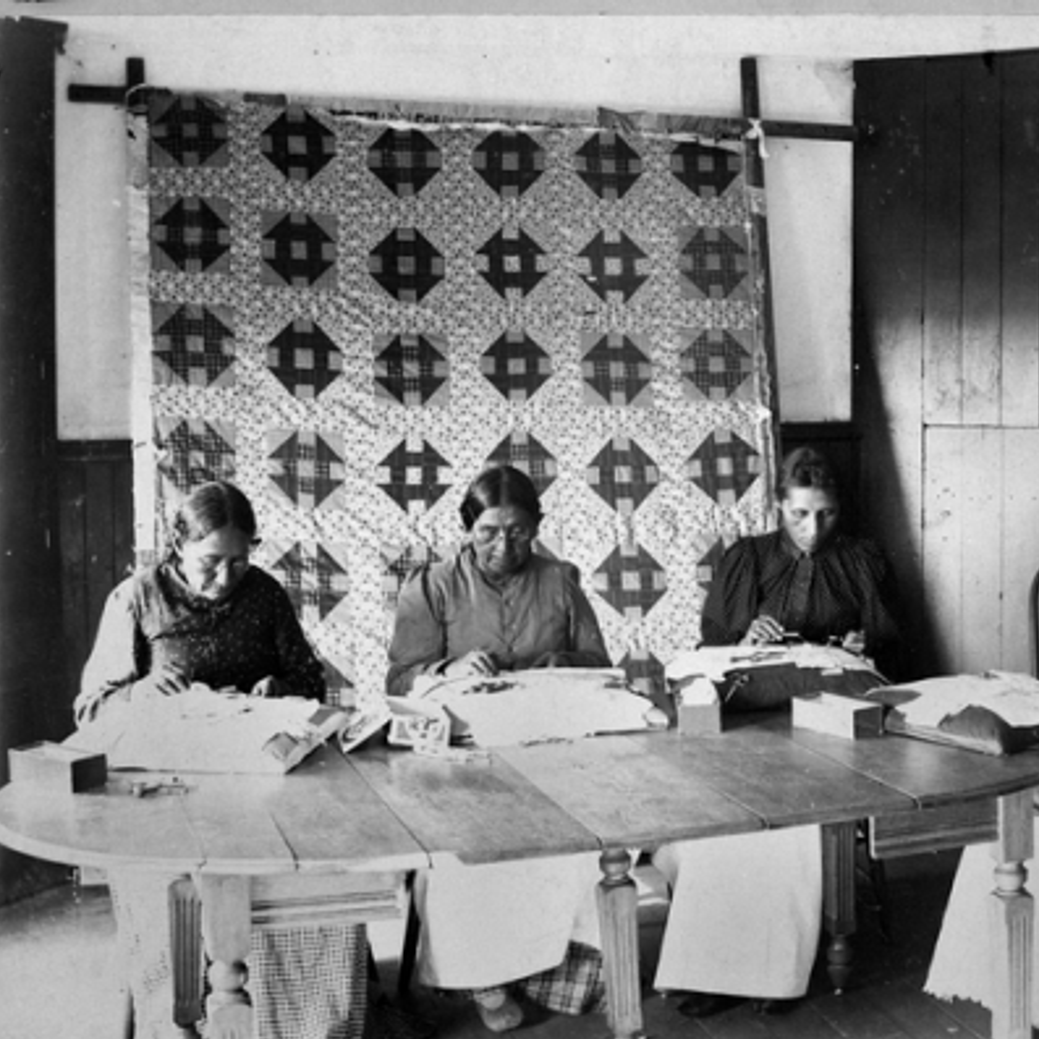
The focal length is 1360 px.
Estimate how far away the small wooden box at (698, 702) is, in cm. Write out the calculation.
Endpoints: (698, 677), (698, 735)
Physical size ≈ 13.4 cm
Size in pixels = 735 - 677 = 58 px
Depth = focal length * physical size / size in pixels = 1360 * 13.4 / 58 = 314.2 cm
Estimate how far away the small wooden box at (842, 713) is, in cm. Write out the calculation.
Endpoints: (790, 709), (884, 726)
Physical size ≈ 21.8 cm
Size in pixels = sqrt((884 - 790)^2 + (726 - 709)^2) = 96 px
Depth = focal length * physical size / size in pixels = 1360 * 21.8 / 96 = 308.8 cm
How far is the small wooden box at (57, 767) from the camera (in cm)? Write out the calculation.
Endpoints: (8, 757), (107, 776)
Physical size ≈ 19.9 cm
Size in pixels = sqrt((107 - 8)^2 + (776 - 757)^2) = 101 px
Depth = focal length * physical size / size in pixels = 1360 * 19.9 / 101 = 268.0 cm
